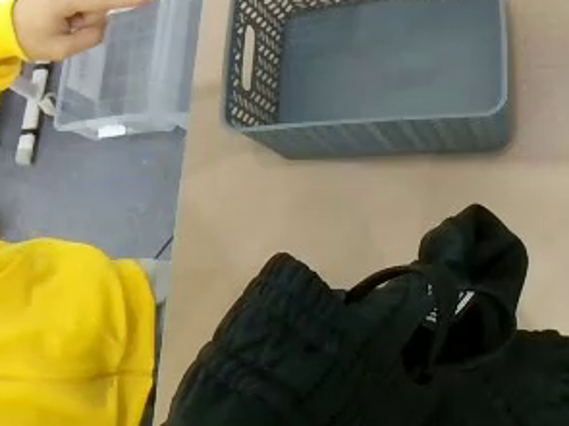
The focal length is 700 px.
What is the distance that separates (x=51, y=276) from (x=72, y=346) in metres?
0.097

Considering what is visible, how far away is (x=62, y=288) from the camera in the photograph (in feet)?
2.834

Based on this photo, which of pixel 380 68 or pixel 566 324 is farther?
pixel 380 68

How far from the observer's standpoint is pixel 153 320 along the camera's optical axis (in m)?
0.980

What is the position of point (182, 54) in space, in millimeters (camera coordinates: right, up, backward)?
(-293, 471, -2013)

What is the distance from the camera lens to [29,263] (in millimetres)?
841

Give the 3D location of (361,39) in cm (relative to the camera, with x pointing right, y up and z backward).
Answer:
(9.8, 21.7, -85.0)

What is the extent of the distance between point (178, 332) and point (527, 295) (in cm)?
42.3

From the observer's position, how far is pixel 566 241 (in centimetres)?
70.0

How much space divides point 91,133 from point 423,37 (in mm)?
1493

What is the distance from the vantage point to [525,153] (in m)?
0.741

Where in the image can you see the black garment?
[373,413]

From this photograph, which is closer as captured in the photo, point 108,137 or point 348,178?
point 348,178

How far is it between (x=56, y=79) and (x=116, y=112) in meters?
0.362

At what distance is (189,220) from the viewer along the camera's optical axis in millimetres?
888

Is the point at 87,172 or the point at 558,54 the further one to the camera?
the point at 87,172

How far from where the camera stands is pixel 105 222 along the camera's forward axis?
2.083m

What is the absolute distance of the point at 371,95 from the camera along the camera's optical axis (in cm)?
82.7
